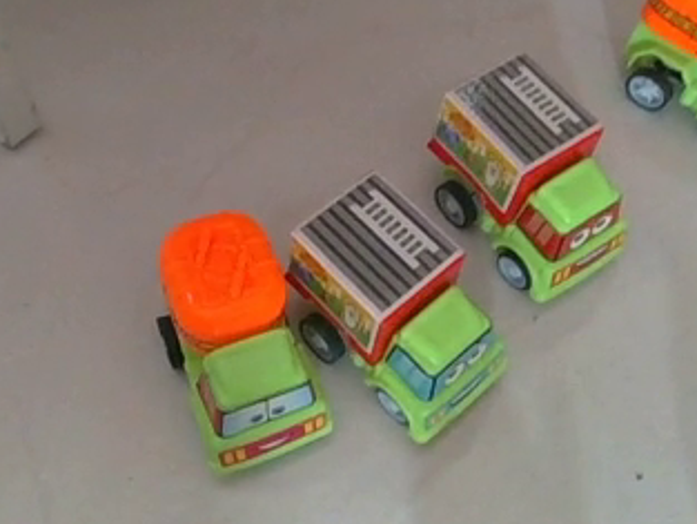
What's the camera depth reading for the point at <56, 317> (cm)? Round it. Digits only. 22
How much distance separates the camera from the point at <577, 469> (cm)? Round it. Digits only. 21
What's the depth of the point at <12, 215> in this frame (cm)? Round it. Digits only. 23
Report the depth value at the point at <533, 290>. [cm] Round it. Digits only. 22
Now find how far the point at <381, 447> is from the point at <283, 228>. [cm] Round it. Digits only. 6
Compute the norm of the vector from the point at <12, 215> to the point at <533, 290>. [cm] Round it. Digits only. 14
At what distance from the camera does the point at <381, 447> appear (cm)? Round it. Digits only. 21
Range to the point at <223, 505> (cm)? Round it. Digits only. 20
